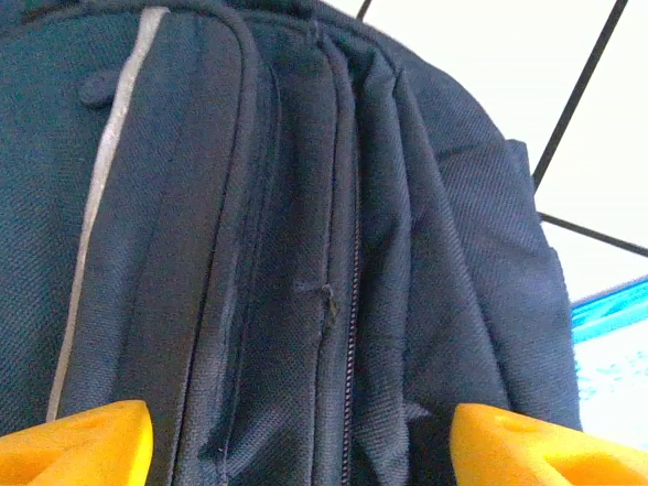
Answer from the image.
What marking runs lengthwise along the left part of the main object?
A light grey stripe
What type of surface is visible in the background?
White tiles with dark joints
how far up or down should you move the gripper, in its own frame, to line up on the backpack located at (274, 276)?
Around 1.9 cm up, I think.
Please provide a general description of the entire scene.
A dark backpack with several seams and a zipper fills most of the view. Pale tiles are visible behind it, and a partly visible blue and white object lies at the right edge. Two yellow gripper fingers appear in the lower corners.
